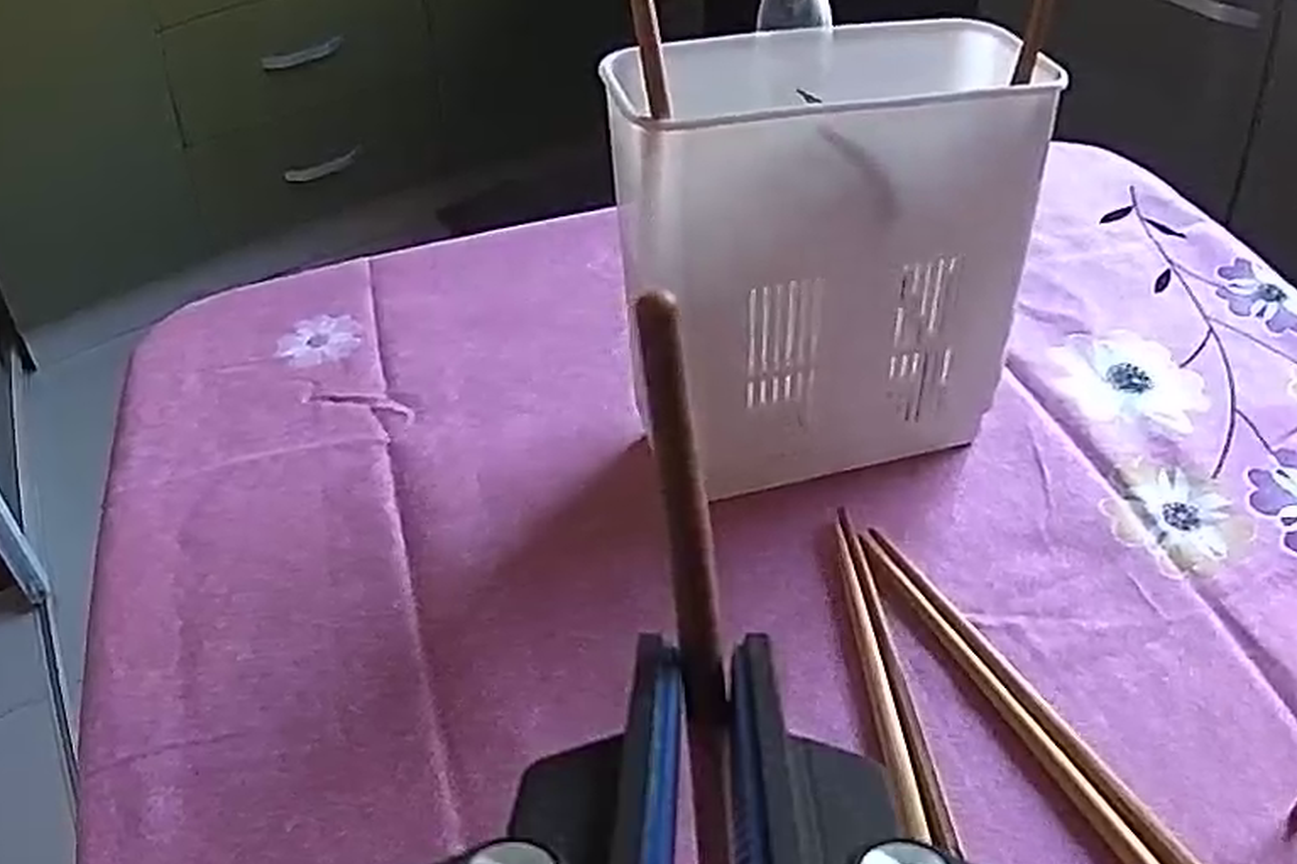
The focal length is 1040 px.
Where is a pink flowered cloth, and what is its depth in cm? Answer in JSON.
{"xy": [384, 523], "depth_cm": 38.3}
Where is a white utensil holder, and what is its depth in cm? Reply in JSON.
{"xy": [836, 195], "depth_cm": 31.1}
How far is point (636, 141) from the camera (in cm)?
28.9
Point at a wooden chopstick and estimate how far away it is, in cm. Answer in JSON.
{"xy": [1042, 714], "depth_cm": 31.0}
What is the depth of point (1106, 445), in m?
0.409
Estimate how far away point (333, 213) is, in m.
1.841
